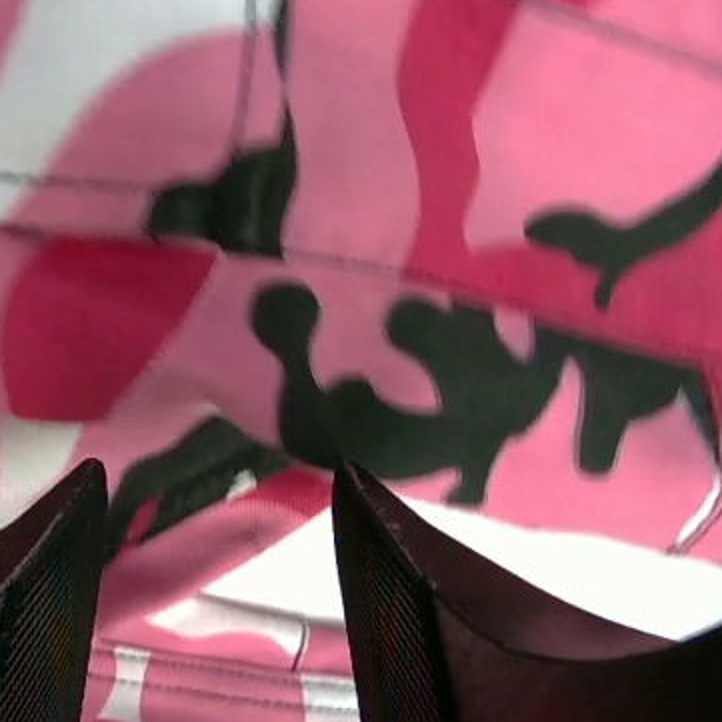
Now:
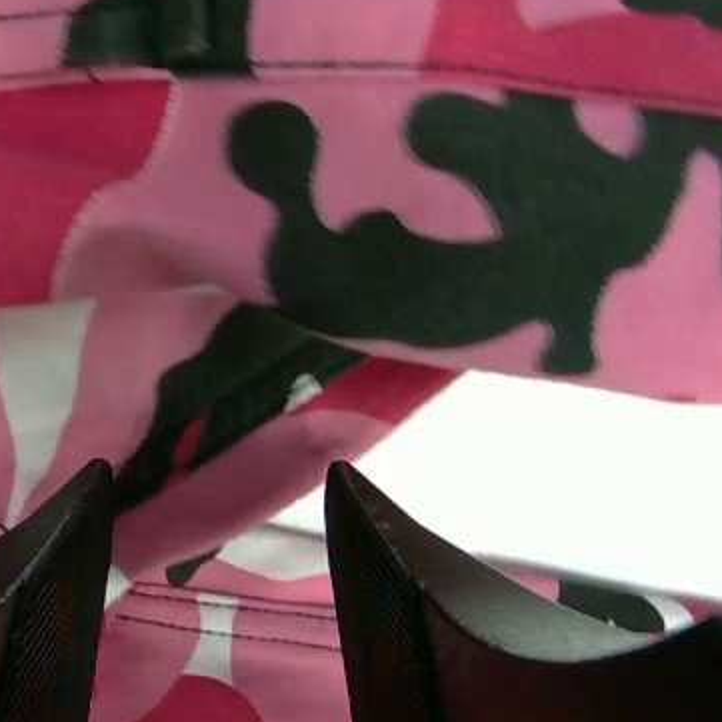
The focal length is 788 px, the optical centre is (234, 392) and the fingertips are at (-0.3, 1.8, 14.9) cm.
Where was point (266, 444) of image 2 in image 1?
[204, 525]
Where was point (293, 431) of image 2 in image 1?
[228, 515]
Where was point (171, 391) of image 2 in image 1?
[133, 476]
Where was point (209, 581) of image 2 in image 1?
[127, 636]
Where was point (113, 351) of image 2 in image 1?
[100, 442]
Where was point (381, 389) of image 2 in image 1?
[306, 489]
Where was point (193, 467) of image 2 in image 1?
[142, 539]
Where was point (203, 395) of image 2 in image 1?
[158, 480]
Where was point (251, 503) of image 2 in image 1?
[182, 575]
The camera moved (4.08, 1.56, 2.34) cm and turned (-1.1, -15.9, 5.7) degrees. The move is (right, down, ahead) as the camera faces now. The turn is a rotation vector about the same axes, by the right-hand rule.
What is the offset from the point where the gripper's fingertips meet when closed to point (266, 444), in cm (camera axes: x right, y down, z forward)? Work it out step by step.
Same point in image 1: (204, 525)
Lens distortion: small
Corrected for the turn = (204, 525) rotated by (1.1, 15.9, -5.7) degrees = (439, 505)
Shift in x = 439 - 266 = 173 px
Pixels from centre = 439 - 234 = 205 px
Depth = (focal length * move right - pixels from centre * move ahead) / shift = (788 * 4.08 - 205 * 2.34) / 173 = (3215.04 - 479.7) / 173 = 2735.34 / 173 = 15.8 cm
Right of the camera = (x - centre x) * depth / focal length = (266 - 234) * 15.8 / 788 = 0.6 cm
Down from the camera = (y - centre y) * depth / focal length = (444 - 392) * 15.8 / 788 = 1.0 cm
Offset = (right, down, depth) - fingertips = (0.6, 1.0, 15.8) - (-0.3, 1.8, 14.9) = (0.9, -0.8, 0.9) cm
Between the fingers? maybe
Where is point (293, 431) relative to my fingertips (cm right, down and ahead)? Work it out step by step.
Same point in image 1: (228, 515)
Lens distortion: small
Corrected for the turn = (228, 515) rotated by (1.1, 15.9, -5.7) degrees = (464, 493)
Shift in x = 464 - 293 = 171 px
Pixels from centre = 464 - 234 = 230 px
Depth = (focal length * move right - pixels from centre * move ahead) / shift = (788 * 4.08 - 230 * 2.34) / 171 = (3215.04 - 538.2) / 171 = 2676.84 / 171 = 15.7 cm
Right of the camera = (x - centre x) * depth / focal length = (293 - 234) * 15.7 / 788 = 1.2 cm
Down from the camera = (y - centre y) * depth / focal length = (431 - 392) * 15.7 / 788 = 0.8 cm
Offset = (right, down, depth) - fingertips = (1.2, 0.8, 15.7) - (-0.3, 1.8, 14.9) = (1.5, -1.0, 0.8) cm
Between the fingers? maybe
